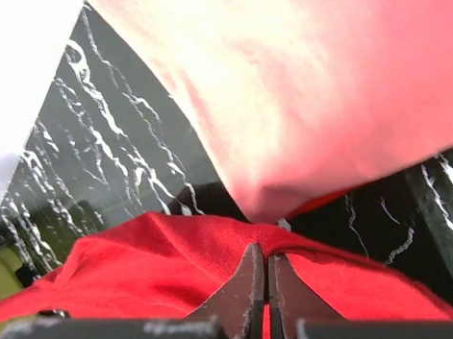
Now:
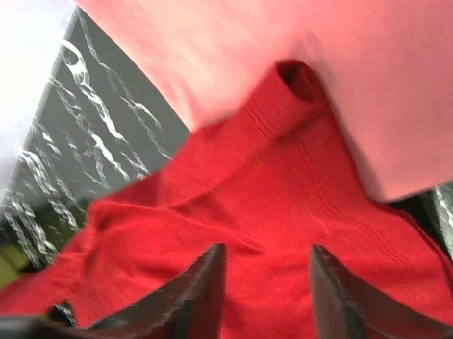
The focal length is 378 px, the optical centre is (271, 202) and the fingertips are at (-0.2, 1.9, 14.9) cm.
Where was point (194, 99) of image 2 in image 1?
[194, 89]
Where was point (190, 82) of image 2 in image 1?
[191, 71]
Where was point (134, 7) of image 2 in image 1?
[138, 0]
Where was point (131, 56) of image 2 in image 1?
[134, 47]
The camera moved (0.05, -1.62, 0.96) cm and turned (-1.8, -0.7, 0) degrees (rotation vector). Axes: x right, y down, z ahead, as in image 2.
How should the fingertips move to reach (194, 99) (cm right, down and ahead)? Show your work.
In image 1: (194, 89)
Lens distortion: small
Corrected for the turn = (194, 89) rotated by (1.8, 0.7, 0) degrees = (198, 76)
Shift in y = 76 - 99 = -23 px
Pixels from centre = 76 - 202 = -126 px
Depth = (focal length * move down - pixels from centre * move ahead) / shift = (378 * (-1.62) - (-126) * 0.96) / (-23) = (-612.36 - (-120.96)) / (-23) = -491.4 / (-23) = 21.4 cm
Right of the camera = (x - centre x) * depth / focal length = (194 - 271) * 21.4 / 378 = -4.4 cm
Down from the camera = (y - centre y) * depth / focal length = (99 - 202) * 21.4 / 378 = -5.8 cm
Offset = (right, down, depth) - fingertips = (-4.4, -5.8, 21.4) - (-0.2, 1.9, 14.9) = (-4.2, -7.7, 6.5) cm
Between the fingers? no
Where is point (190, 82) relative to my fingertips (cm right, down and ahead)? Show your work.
In image 1: (191, 71)
Lens distortion: small
Corrected for the turn = (191, 71) rotated by (1.8, 0.7, 0) degrees = (195, 58)
Shift in y = 58 - 82 = -24 px
Pixels from centre = 58 - 202 = -144 px
Depth = (focal length * move down - pixels from centre * move ahead) / shift = (378 * (-1.62) - (-144) * 0.96) / (-24) = (-612.36 - (-138.24)) / (-24) = -474.12 / (-24) = 19.8 cm
Right of the camera = (x - centre x) * depth / focal length = (190 - 271) * 19.8 / 378 = -4.2 cm
Down from the camera = (y - centre y) * depth / focal length = (82 - 202) * 19.8 / 378 = -6.3 cm
Offset = (right, down, depth) - fingertips = (-4.2, -6.3, 19.8) - (-0.2, 1.9, 14.9) = (-4.0, -8.2, 4.9) cm
Between the fingers? no
